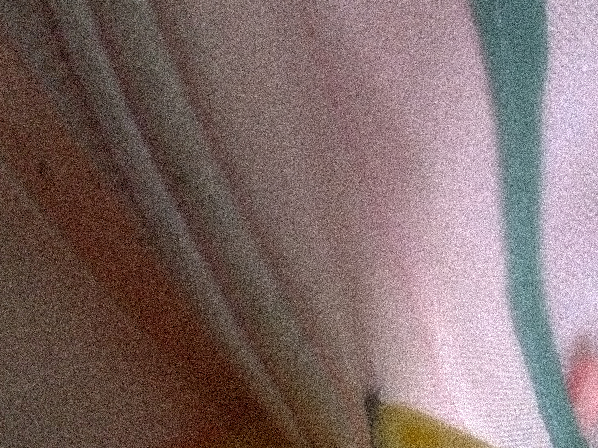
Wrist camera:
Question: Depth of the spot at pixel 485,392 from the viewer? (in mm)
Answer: That's 116 mm.

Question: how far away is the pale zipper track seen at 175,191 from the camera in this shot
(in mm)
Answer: 58 mm.

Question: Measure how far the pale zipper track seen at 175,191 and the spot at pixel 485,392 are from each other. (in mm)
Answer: I get 81 mm.

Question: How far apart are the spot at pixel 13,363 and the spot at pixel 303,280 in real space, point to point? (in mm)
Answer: About 30 mm, straight-line.

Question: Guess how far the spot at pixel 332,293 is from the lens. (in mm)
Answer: About 74 mm.

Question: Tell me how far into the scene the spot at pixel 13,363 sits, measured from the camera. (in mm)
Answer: Its depth is about 63 mm.

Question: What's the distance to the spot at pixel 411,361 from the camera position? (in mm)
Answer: Its depth is about 97 mm.

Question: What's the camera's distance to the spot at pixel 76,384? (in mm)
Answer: Its depth is about 66 mm.

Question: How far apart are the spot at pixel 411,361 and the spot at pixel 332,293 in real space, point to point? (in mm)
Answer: I get 30 mm.

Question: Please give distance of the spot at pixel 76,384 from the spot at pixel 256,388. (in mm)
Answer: 18 mm or so.

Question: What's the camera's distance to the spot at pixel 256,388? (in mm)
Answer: The depth is 67 mm.

